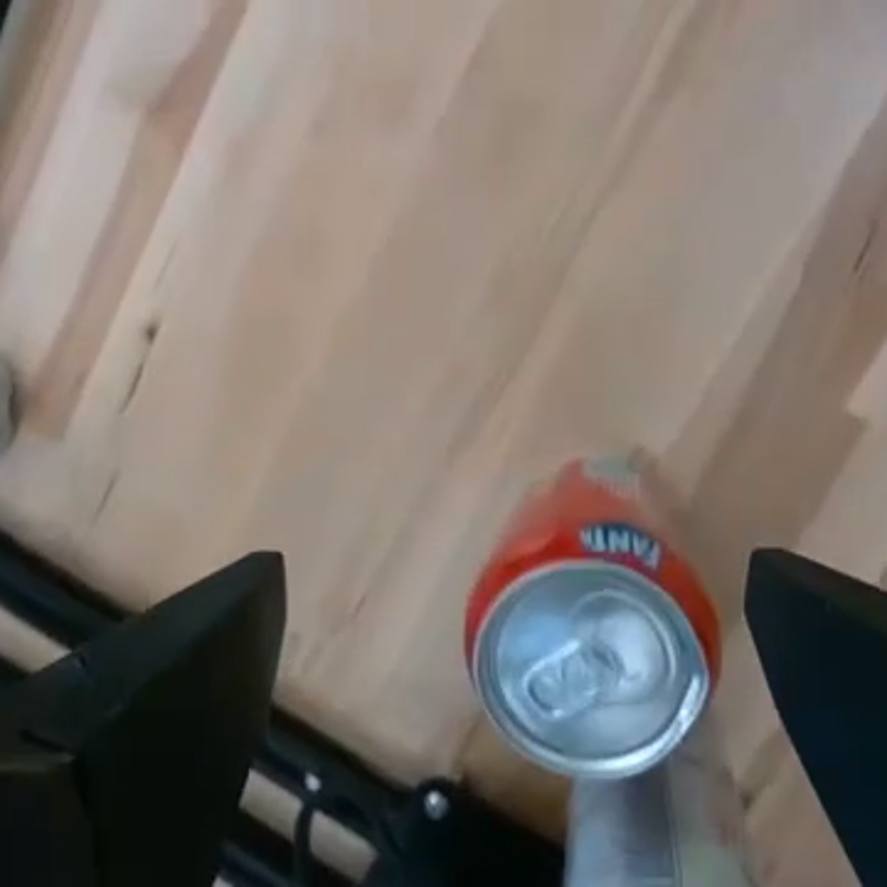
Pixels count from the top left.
### I'd like the distance from the camera to the orange-red Fanta can seen at (590, 646).
18.6 cm

### Side offset from my fingertips to the orange-red Fanta can seen at (590, 646)?
right 2.2 cm

